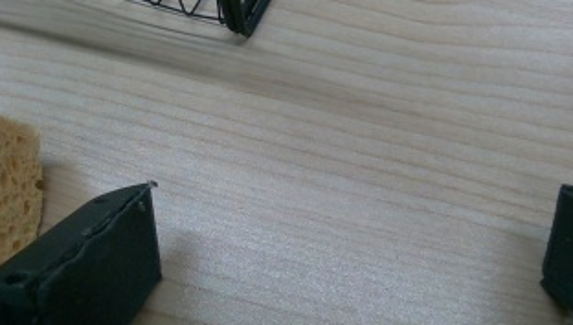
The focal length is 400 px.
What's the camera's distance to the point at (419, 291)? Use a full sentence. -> As far as I can tell, the point at (419, 291) is 9.2 cm from the camera.
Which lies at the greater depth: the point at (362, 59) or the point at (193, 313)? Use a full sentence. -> Between the point at (193, 313) and the point at (362, 59), the one that lies farther from the camera is the point at (362, 59).
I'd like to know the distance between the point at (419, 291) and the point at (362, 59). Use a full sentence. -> Taking depth into account, the point at (419, 291) and the point at (362, 59) are 7.2 cm apart.
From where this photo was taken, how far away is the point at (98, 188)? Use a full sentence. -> From the viewpoint of this photo, the point at (98, 188) is 11.1 cm away.
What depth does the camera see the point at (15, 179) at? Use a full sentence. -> The point at (15, 179) appears at a camera distance of 9.9 cm.
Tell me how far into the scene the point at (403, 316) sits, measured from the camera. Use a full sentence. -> Measured from the camera, the point at (403, 316) is 8.9 cm away.
